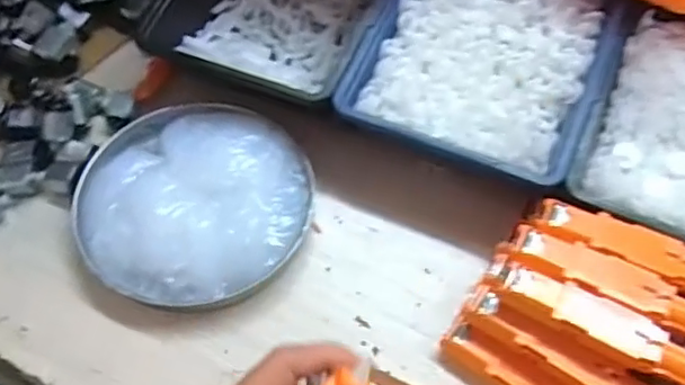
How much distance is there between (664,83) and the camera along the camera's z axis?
0.399m

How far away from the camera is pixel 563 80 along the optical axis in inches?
16.09

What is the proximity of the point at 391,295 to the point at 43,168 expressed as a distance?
0.241m

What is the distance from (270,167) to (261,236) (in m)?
0.050

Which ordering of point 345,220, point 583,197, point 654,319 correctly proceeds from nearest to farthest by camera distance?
point 654,319 < point 583,197 < point 345,220

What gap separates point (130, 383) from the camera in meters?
0.371

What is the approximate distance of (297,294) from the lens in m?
0.402

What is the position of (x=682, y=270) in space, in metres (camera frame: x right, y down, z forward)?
(0.179, 0.041, 0.348)

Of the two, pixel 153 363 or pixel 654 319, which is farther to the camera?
pixel 153 363

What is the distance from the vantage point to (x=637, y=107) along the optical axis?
39.9cm

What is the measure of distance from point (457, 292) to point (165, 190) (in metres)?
0.188

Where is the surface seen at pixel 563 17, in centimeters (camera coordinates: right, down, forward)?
(14.4, -11.4, 43.0)

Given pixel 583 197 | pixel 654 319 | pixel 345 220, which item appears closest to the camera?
pixel 654 319

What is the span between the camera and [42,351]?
37.8cm

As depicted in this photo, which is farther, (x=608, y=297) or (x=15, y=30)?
(x=15, y=30)

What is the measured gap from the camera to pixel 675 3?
364mm

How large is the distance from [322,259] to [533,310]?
0.134m

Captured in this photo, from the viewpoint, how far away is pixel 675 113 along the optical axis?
0.397m

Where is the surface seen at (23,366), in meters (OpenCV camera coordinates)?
(-0.180, 0.098, 0.372)

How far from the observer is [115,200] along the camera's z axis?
15.99 inches

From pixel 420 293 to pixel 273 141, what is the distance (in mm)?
136

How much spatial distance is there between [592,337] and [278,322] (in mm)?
174

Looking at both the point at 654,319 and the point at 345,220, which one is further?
the point at 345,220
